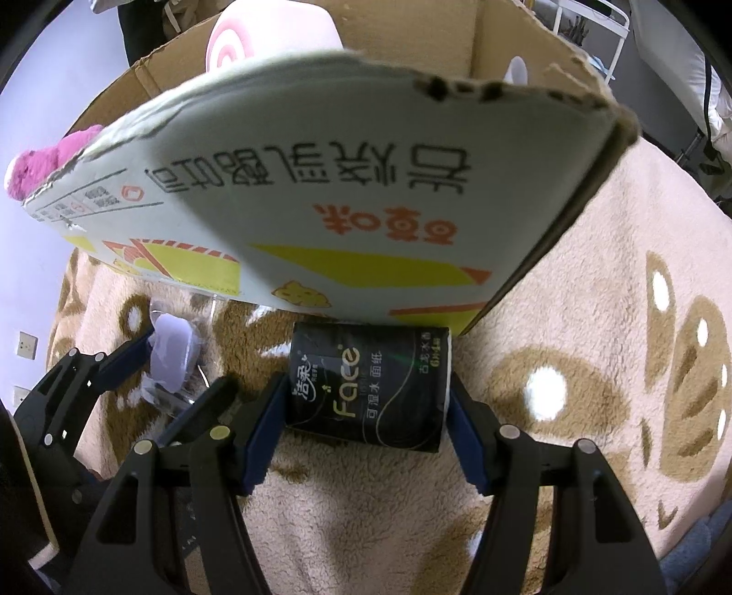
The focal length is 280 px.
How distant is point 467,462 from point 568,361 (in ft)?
0.275

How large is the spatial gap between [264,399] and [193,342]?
0.061 m

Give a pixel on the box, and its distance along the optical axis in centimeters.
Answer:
(320, 192), 4.1 centimeters

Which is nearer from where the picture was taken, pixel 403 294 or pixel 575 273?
pixel 403 294

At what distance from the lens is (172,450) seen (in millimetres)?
64

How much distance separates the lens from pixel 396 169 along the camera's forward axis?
0.033 metres

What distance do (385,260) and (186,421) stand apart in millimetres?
108

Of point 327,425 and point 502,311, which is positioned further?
point 502,311

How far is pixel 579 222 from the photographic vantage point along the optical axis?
0.439 feet

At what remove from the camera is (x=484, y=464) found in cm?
6.4

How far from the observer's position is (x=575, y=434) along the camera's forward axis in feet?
0.335

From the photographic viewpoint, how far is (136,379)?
0.136 m

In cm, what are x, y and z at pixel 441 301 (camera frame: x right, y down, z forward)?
(2.1, -0.1, 7.6)

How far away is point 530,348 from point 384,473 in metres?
0.091

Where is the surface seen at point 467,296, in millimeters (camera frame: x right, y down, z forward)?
(26, -2, 70)

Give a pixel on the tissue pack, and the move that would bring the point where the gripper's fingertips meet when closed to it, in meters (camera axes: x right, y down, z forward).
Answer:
(368,392), offset (0.000, -0.005, -0.030)

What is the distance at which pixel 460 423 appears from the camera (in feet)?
0.283

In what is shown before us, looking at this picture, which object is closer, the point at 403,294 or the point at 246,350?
the point at 403,294

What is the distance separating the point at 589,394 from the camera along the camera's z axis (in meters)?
0.107
